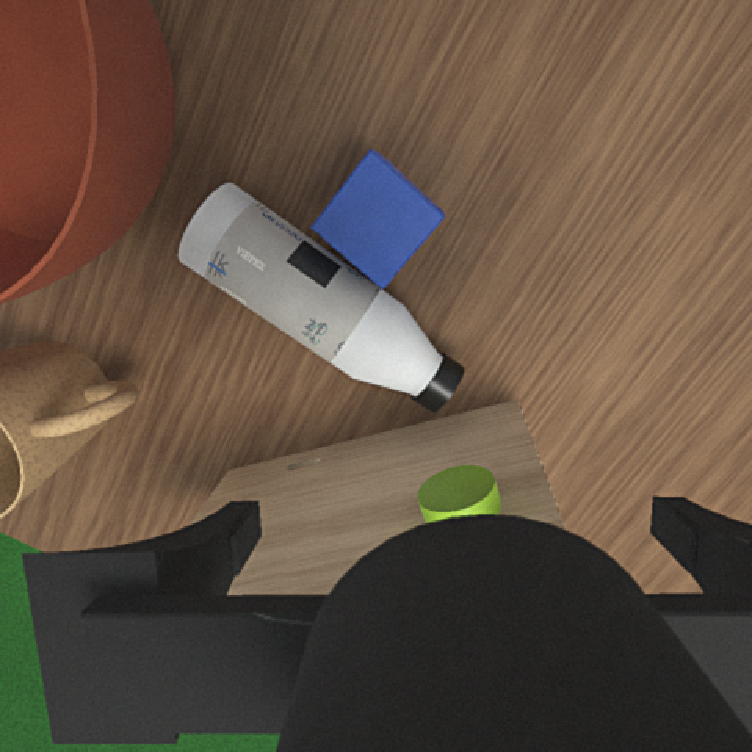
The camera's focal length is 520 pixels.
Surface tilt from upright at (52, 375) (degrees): 4
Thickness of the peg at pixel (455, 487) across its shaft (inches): 1.3
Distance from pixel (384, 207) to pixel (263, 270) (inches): 2.4
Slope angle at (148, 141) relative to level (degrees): 81
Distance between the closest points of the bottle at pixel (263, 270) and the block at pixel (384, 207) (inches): 0.2
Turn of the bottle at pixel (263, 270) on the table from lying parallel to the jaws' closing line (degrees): 37
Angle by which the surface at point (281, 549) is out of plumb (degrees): 0
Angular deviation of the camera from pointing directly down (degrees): 22
